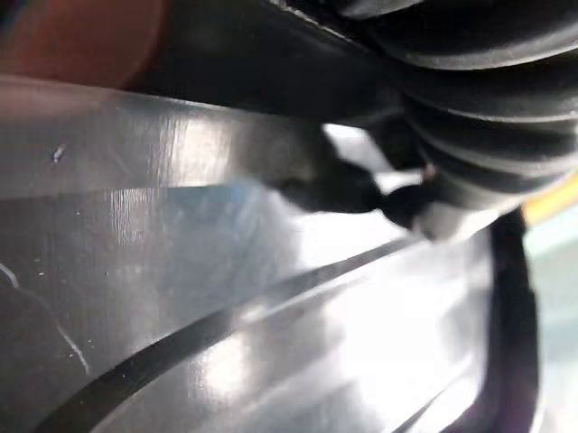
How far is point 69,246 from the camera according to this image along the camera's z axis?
0.065 metres

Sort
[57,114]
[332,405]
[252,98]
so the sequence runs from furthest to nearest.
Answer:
[332,405], [252,98], [57,114]

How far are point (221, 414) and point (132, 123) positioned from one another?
86mm

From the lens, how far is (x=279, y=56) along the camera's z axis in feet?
0.220

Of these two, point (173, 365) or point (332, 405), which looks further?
point (332, 405)

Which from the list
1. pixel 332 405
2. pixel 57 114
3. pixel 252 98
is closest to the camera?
pixel 57 114

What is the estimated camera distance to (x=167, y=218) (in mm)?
77

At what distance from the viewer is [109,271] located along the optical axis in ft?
0.228

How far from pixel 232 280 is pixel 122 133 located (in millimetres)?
50

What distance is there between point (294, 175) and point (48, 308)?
0.075 metres

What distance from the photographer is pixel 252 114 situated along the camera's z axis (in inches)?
3.35

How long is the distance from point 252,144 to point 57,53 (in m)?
0.048

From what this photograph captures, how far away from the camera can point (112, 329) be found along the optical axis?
7.0 centimetres

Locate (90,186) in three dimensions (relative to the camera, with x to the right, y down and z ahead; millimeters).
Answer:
(-50, -9, 66)

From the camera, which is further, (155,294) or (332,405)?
(332,405)

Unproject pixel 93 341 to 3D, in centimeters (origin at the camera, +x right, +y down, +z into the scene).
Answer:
(-5.0, 2.9, 6.8)

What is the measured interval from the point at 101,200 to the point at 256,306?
0.053 metres

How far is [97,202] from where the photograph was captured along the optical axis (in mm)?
67

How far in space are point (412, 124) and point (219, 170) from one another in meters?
0.056

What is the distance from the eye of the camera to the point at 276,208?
3.68 inches

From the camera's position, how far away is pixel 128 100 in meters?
0.067

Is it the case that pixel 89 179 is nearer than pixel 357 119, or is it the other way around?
pixel 89 179

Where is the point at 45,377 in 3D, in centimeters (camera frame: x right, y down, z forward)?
(-5.6, 3.4, 6.0)
